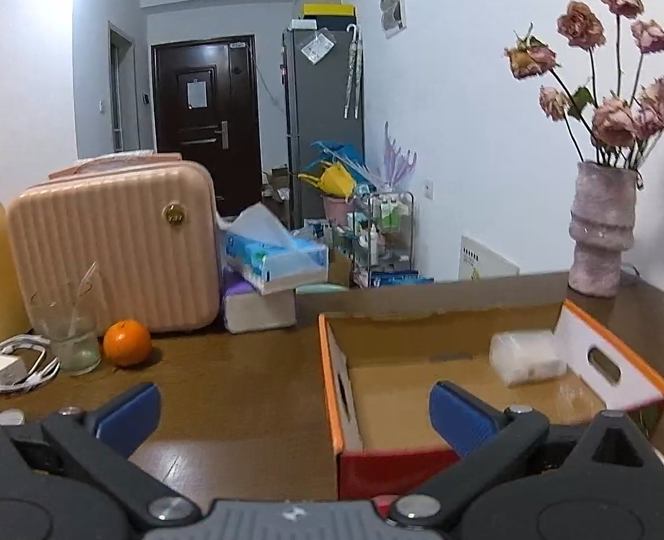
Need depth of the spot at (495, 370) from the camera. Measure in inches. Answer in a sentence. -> The spot at (495, 370) has a depth from the camera of 18.6 in.
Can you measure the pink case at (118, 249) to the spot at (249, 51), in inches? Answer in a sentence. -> Measured point to point, the pink case at (118, 249) and the spot at (249, 51) are 177.5 in apart.
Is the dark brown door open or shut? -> Shut
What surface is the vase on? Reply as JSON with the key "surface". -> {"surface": "brown table"}
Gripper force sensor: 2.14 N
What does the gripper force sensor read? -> The gripper force sensor reads 2.14 N.
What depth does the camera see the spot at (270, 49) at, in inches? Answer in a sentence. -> The range from the camera to the spot at (270, 49) is 168.6 in.
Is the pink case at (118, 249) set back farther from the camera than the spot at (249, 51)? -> no
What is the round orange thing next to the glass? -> It looks like an orange or a similar citrus fruit.
